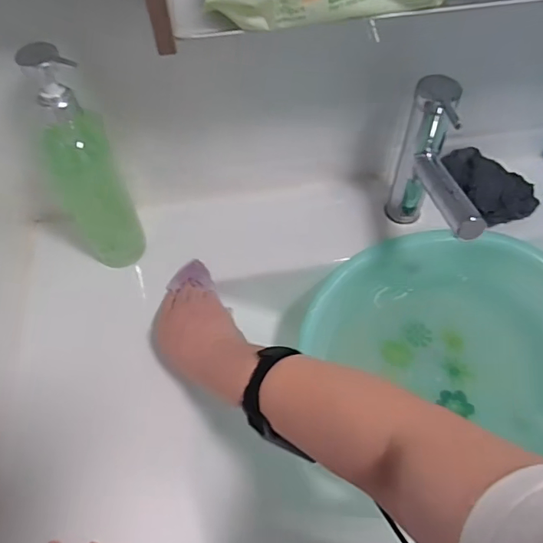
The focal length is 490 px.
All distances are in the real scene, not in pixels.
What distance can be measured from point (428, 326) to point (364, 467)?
420 millimetres

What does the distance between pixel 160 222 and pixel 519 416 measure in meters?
0.538

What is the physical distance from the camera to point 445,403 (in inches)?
26.00

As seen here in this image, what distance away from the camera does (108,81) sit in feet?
1.842

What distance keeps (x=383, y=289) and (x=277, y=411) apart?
33.6 centimetres

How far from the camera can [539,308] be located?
0.628 metres

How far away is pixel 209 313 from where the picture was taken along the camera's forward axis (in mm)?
524

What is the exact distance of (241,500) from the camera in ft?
1.644

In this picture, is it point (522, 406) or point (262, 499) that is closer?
point (262, 499)

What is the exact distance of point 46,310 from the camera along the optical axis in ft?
2.096

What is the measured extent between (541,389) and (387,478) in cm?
39.6

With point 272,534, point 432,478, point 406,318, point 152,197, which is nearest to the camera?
point 432,478

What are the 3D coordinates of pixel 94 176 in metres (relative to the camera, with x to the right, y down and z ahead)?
(-0.192, -0.103, 0.527)

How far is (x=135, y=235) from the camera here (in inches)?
24.05

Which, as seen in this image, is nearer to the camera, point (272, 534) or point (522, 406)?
point (272, 534)

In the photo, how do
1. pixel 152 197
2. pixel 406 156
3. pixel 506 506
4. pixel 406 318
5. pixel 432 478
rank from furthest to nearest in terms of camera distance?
pixel 406 318 → pixel 152 197 → pixel 406 156 → pixel 432 478 → pixel 506 506

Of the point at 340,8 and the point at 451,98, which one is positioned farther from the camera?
the point at 451,98

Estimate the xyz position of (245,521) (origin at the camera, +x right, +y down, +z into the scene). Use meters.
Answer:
(-0.027, 0.254, 0.492)

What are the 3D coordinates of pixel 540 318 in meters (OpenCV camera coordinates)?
(0.347, 0.061, 0.628)

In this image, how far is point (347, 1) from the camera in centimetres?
35.8

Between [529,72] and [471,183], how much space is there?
0.158 m

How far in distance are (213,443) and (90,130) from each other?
354 mm

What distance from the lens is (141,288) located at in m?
0.712
